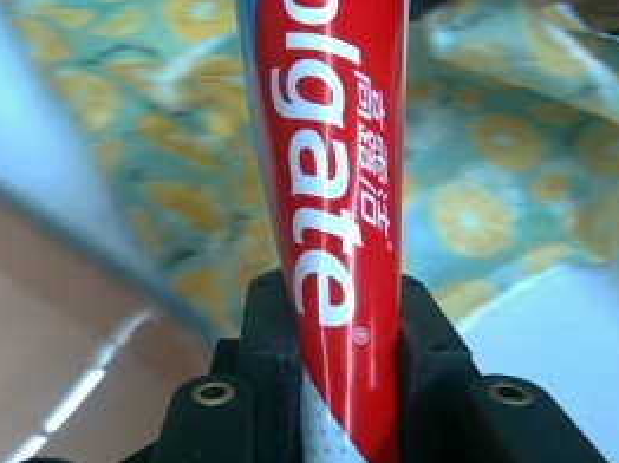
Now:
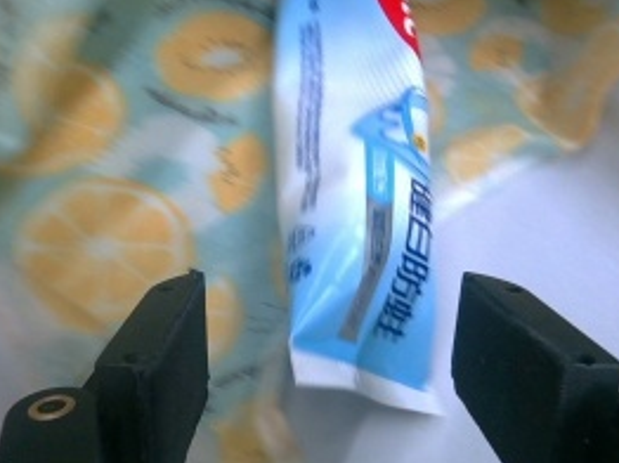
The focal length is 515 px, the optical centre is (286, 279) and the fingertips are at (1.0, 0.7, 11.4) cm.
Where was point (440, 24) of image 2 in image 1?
[513, 163]
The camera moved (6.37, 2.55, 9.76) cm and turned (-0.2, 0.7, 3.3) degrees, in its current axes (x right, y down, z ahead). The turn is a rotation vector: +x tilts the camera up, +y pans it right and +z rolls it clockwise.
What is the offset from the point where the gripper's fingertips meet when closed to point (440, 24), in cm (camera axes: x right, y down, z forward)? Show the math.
Same point in image 1: (513, 163)
Lens distortion: small
Corrected for the turn = (513, 163) rotated by (0.2, -0.7, -3.3) degrees = (499, 149)
Parallax in y = 149 - 24 = 125 px
Pixels from centre = 149 - 279 = -130 px
Depth = (focal length * move down - pixels from centre * move ahead) / parallax = (515 * 2.55 - (-130) * 9.76) / 125 = (1313.25 - (-1268.8)) / 125 = 2582.05 / 125 = 20.7 cm
Right of the camera = (x - centre x) * depth / focal length = (440 - 286) * 20.7 / 515 = 6.2 cm
Down from the camera = (y - centre y) * depth / focal length = (24 - 279) * 20.7 / 515 = -10.2 cm
From the fingertips = (right, down, depth) - fingertips = (6.2, -10.2, 20.7) - (1.0, 0.7, 11.4) = (5.2, -10.9, 9.3) cm
Between the fingers? no
